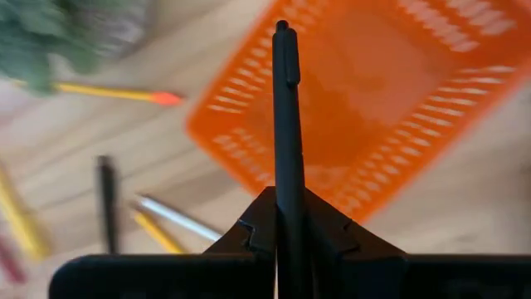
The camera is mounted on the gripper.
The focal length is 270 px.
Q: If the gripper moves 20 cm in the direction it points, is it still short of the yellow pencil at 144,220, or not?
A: no
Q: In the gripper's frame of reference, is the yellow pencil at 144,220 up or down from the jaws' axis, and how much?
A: down 0.089 m
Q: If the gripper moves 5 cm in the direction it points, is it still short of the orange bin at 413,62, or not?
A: yes
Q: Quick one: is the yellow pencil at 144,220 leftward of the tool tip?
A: yes
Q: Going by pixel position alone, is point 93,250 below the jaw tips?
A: yes
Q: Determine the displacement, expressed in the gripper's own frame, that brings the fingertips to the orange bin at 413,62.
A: right 0.087 m / up 0.048 m / forward 0.087 m
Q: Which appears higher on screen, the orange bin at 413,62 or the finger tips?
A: the orange bin at 413,62
